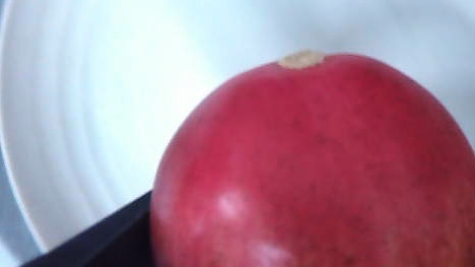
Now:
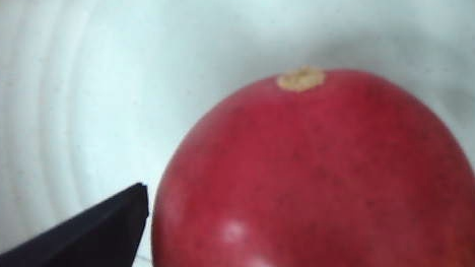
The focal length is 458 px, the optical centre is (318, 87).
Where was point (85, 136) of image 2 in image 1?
[92, 100]
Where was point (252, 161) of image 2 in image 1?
moved
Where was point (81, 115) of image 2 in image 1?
[88, 81]
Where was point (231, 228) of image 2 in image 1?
moved
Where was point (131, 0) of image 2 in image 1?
out of view
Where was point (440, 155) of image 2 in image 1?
on the gripper
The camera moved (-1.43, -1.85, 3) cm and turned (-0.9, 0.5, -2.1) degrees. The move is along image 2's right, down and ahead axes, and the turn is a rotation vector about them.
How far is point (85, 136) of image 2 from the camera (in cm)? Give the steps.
In image 1: (92, 100)
Lens distortion: small
Without the rotation = (92, 100) rotated by (0.9, -0.5, 2.1) degrees = (87, 84)
Parallax in y = 84 − 136 = -52 px
Pixels from centre = 84 − 87 = -3 px
Depth = (focal length × move down − pixels from centre × move ahead) ÷ parallax = (458 × (-1.85) − (-3) × 3) ÷ (-52) = (-847.3 − (-9)) ÷ (-52) = -838.3 ÷ (-52) = 16.1 cm
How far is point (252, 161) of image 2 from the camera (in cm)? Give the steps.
In image 1: it moved, so can't triangulate
Estimated depth ≈ 8.7 cm
